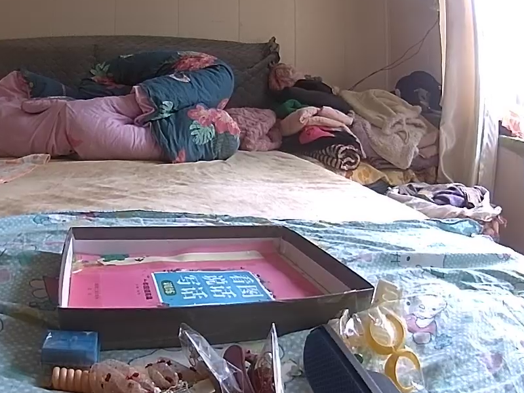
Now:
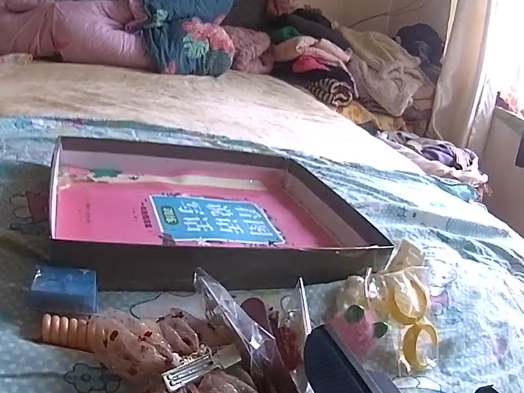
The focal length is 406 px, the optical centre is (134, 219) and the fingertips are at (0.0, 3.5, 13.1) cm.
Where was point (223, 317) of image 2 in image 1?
[200, 360]
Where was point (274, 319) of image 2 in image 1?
[252, 360]
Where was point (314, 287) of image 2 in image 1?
[296, 334]
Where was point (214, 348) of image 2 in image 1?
[191, 382]
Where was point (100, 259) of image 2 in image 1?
[101, 323]
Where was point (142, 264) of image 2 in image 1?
[138, 325]
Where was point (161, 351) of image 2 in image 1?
[145, 386]
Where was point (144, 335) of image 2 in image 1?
[132, 375]
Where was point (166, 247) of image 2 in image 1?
[160, 309]
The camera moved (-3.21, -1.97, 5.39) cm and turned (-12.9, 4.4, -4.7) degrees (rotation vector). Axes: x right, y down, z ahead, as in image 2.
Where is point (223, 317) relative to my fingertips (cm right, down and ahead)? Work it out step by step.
In image 1: (200, 360)
Lens distortion: small
With the camera's turn undone = (200, 360) rotated by (12.9, -4.4, 4.7) degrees = (158, 266)
Shift in x = 158 - 223 = -65 px
Pixels from centre = 158 - 134 = 24 px
Depth = (focal length * move right - pixels from centre * move ahead) / shift = (406 * (-3.21) - 24 * 5.39) / (-65) = (-1303.26 - 129.36) / (-65) = -1432.62 / (-65) = 22.0 cm
Right of the camera ≈ 5.0 cm
Down from the camera ≈ 5.5 cm
From the fingertips = (right, down, depth) - fingertips = (5.0, 5.5, 22.0) - (0.0, 3.5, 13.1) = (5.0, 2.0, 8.9) cm
Between the fingers? no
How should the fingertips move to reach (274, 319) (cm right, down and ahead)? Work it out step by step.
In image 1: (252, 360)
Lens distortion: significant, but it mostly cancels in the depth
With the camera's turn undone = (252, 360) rotated by (12.9, -4.4, 4.7) degrees = (206, 269)
Shift in x = 206 - 274 = -68 px
Pixels from centre = 206 - 134 = 72 px
Depth = (focal length * move right - pixels from centre * move ahead) / shift = (406 * (-3.21) - 72 * 5.39) / (-68) = (-1303.26 - 388.08) / (-68) = -1691.34 / (-68) = 24.9 cm
Right of the camera ≈ 9.2 cm
Down from the camera ≈ 6.5 cm
From the fingertips = (right, down, depth) - fingertips = (9.2, 6.5, 24.9) - (0.0, 3.5, 13.1) = (9.2, 3.0, 11.8) cm
Between the fingers? no
